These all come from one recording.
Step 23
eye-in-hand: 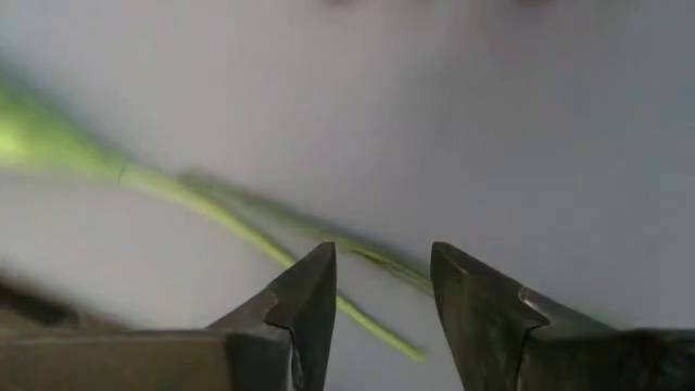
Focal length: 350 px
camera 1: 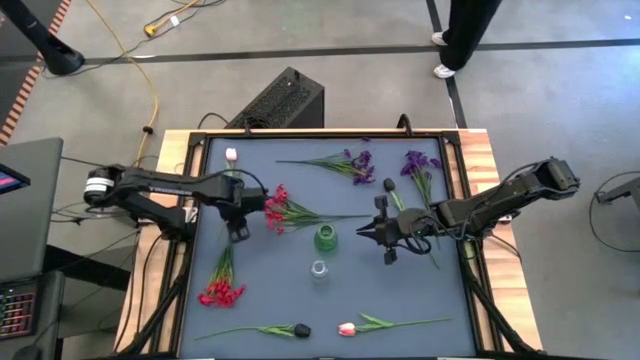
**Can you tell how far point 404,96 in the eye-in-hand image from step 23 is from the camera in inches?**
~5.2 inches

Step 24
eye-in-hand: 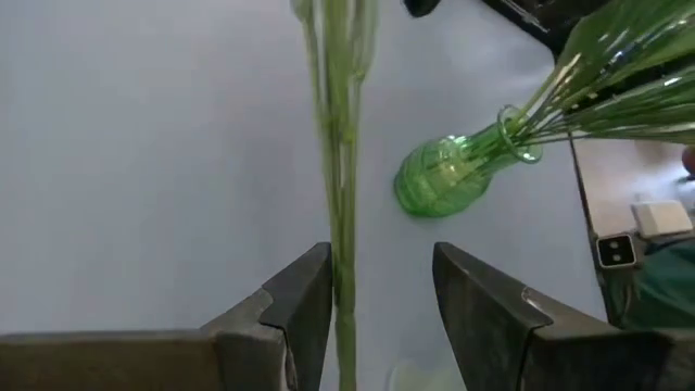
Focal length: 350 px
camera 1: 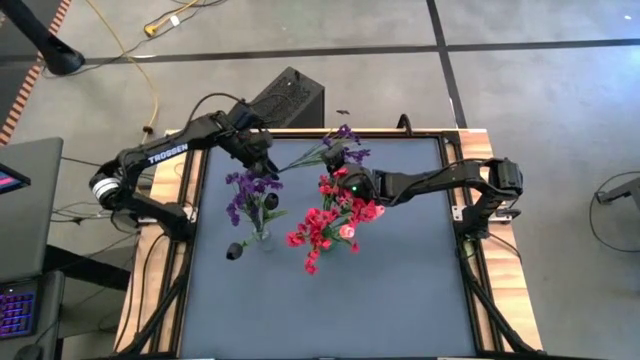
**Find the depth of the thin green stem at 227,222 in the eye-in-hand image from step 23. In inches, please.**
~6.1 inches

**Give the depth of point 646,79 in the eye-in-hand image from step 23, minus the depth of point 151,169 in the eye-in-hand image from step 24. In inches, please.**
-4.9 inches

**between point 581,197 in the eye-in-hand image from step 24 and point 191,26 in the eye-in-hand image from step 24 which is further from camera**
Point 581,197 in the eye-in-hand image from step 24

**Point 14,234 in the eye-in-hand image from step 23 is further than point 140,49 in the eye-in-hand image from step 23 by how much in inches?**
~1.4 inches

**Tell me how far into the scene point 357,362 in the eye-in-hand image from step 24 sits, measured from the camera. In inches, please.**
~10.9 inches

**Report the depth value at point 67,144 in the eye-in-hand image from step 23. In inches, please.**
~5.7 inches

